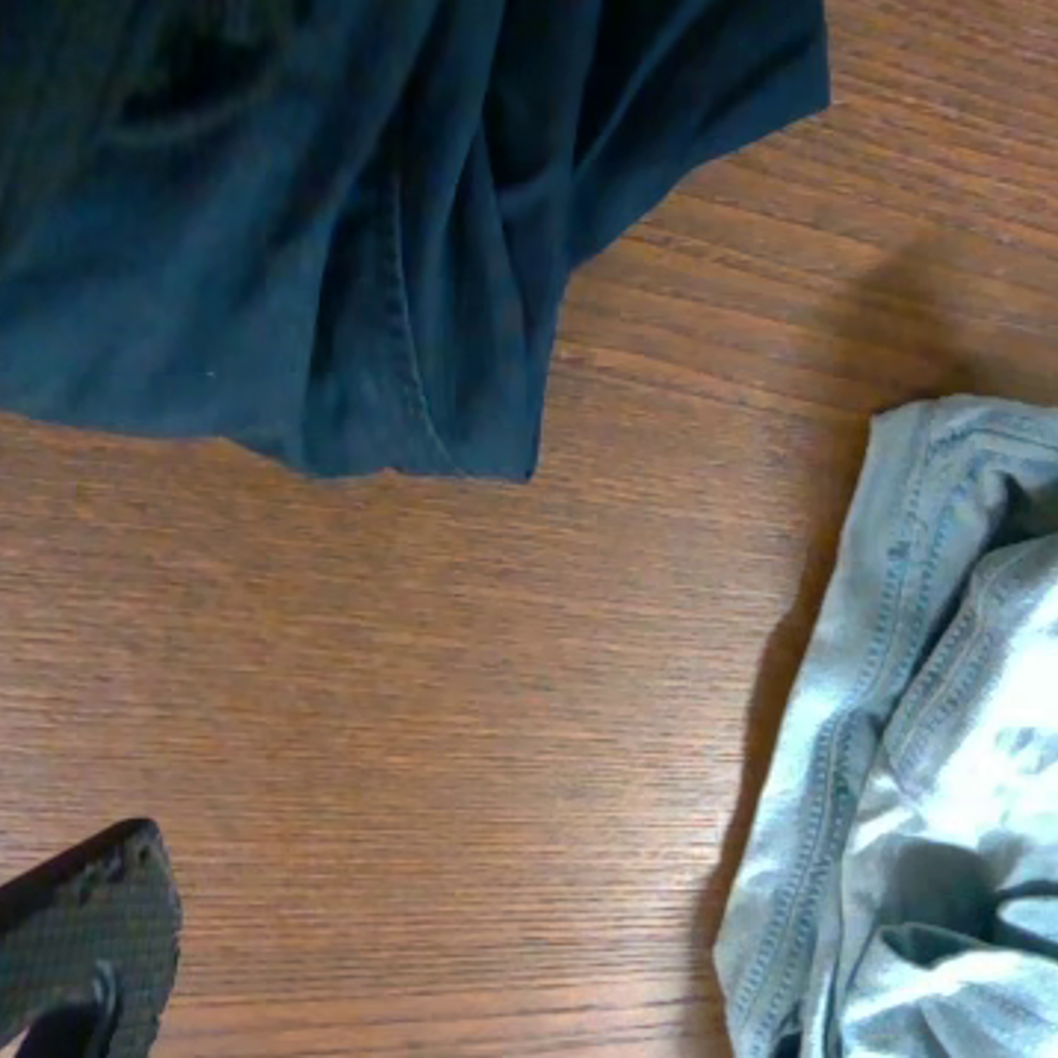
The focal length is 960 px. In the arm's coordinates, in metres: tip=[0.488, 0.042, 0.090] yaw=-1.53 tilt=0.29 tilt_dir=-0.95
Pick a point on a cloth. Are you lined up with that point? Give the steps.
Cloth: pixel (1047, 684)
Where the gripper would land: (520, 555)
Gap right in the picture ~ 0.097 m
Gap up in the picture ~ -0.022 m
Picture right, in the arm's axes = (cos(yaw), sin(yaw)) = (cos(-1.53), sin(-1.53)) = (0.041, -0.999)
Picture up, in the arm's axes = (-sin(yaw), cos(yaw)) = (0.999, 0.041)
Move = gap right * picture right + gap up * picture up = 0.097 * (0.041, -0.999) + (-0.022) * (0.999, 0.041) = (-0.018, -0.098) m
Goal = tip + move = (0.488, 0.042) + (-0.018, -0.098) = (0.470, -0.056) m
Distance to move = sqrt((-0.018)**2 + (-0.098)**2) = 0.100 m
Lined up (within 0.02 m)? 0.100 >= 0.02, so no
